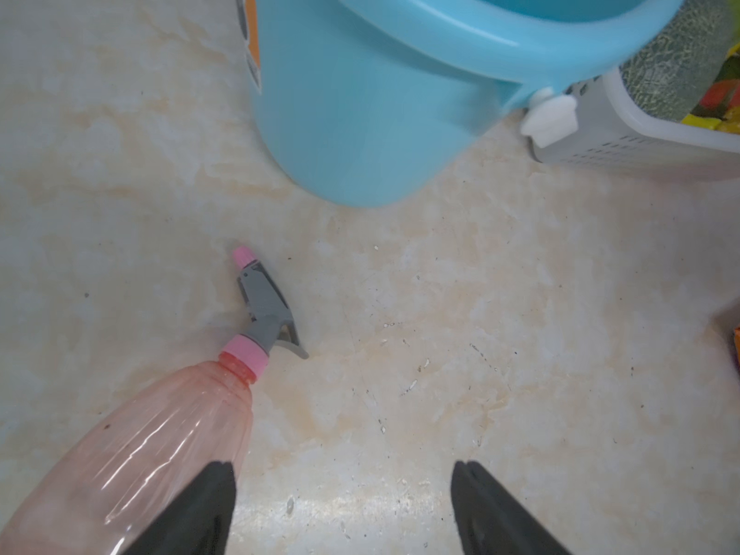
If the pink translucent plastic spray bottle at (182,424) were slid straight up to the top edge of the photo, would it still be in the right half? -> no
The pink translucent plastic spray bottle at (182,424) lands on which side, left or right, if the image is flipped side-to-side? -> right
